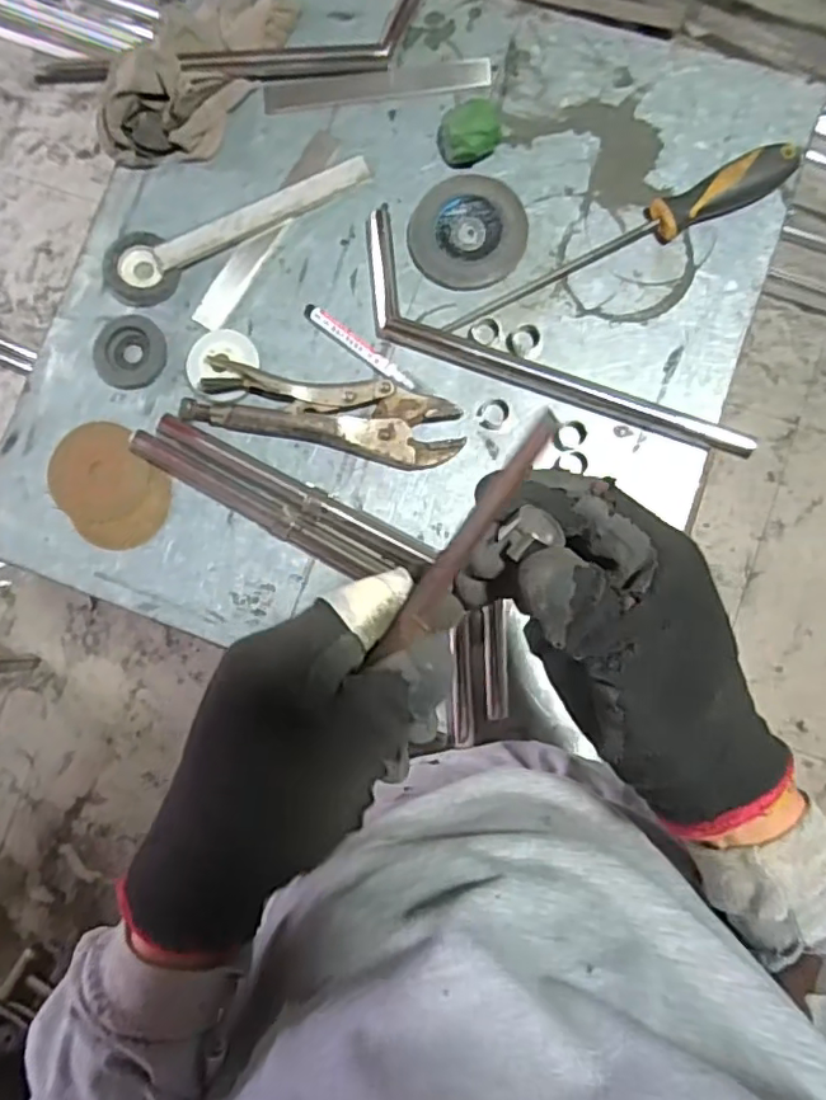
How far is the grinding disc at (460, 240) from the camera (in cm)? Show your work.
Edge pixels: (406, 232), (528, 232)
Actual size across the view ≈ 10.0 cm
Size in pixels = 528 − 406 = 122 px
Focal length ≈ 720 px
Distance = focal length × actual size / size in pixels = 720 × 10.0 / 122 = 59.0 cm
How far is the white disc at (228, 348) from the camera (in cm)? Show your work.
Edge pixels: (185, 365), (260, 365)
Actual size across the view ≈ 6.1 cm
Size in pixels = 260 − 185 = 75 px
Distance = focal length × actual size / size in pixels = 720 × 6.1 / 75 = 58.6 cm
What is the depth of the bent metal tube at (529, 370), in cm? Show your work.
Edge pixels: (370, 216), (749, 456)
Actual size across the view ≈ 35.2 cm
Size in pixels = √((749 − 370)² + (456 − 216)²) = 449 px
Distance = focal length × actual size / size in pixels = 720 × 35.2 / 449 = 56.4 cm
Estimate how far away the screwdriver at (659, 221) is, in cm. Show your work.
Edge pixels: (452, 331), (801, 148)
Actual size across the view ≈ 31.2 cm
Size in pixels = √((801 − 452)² + (331 − 148)²) = 394 px
Distance = focal length × actual size / size in pixels = 720 × 31.2 / 394 = 57.0 cm
